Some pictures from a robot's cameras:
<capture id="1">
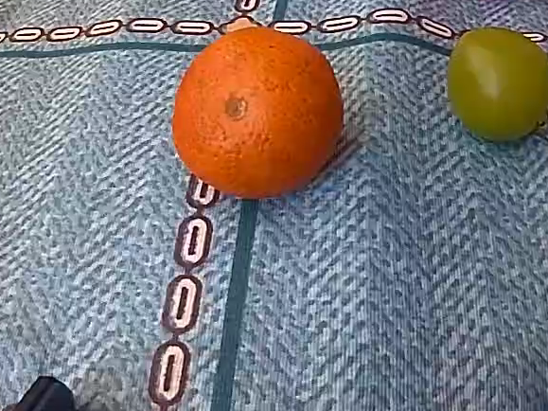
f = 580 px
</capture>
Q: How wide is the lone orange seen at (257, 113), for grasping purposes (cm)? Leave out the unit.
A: 3.8
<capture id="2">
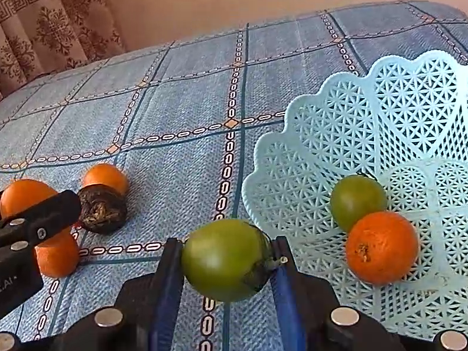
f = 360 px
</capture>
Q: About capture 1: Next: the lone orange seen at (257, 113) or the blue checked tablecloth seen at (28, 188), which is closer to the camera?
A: lone orange
